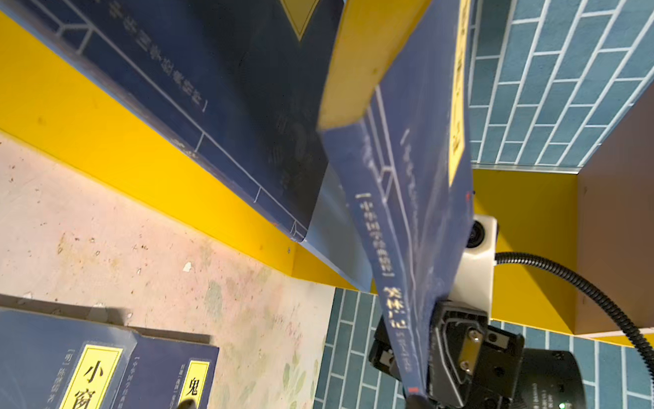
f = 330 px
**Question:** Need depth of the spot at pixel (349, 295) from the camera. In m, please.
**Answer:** approximately 0.874 meters

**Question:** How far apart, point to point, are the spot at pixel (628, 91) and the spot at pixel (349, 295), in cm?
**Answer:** approximately 64.8 centimeters

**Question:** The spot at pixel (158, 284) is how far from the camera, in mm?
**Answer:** approximately 304 millimeters

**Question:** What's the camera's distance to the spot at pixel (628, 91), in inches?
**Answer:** approximately 23.4 inches

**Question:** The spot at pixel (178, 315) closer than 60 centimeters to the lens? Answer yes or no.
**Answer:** yes

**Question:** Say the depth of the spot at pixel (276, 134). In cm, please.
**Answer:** approximately 17.5 centimeters

